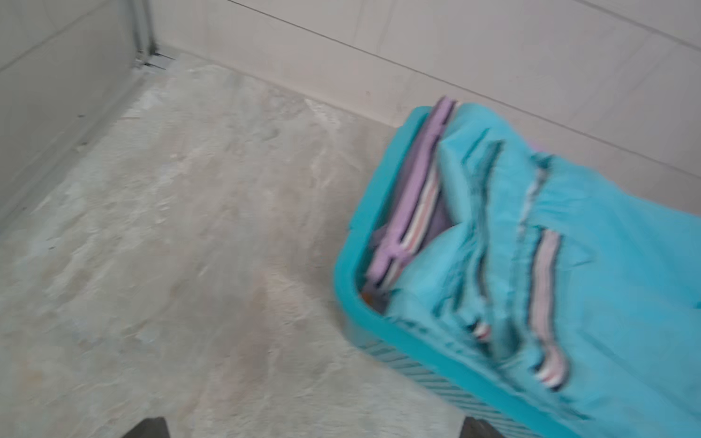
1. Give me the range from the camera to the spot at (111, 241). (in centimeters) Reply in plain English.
Looking through the camera, the spot at (111, 241) is about 26.6 centimeters away.
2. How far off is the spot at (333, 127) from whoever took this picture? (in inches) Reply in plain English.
From the lens, the spot at (333, 127) is about 17.6 inches away.
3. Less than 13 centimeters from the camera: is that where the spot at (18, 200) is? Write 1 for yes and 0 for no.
0
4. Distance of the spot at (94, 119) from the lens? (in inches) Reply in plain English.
The z-distance from the camera to the spot at (94, 119) is 13.5 inches.
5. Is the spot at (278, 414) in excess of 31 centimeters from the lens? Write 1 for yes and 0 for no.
0
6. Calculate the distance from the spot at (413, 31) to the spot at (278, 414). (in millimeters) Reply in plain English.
A straight line from the spot at (413, 31) to the spot at (278, 414) would be 457 millimeters long.
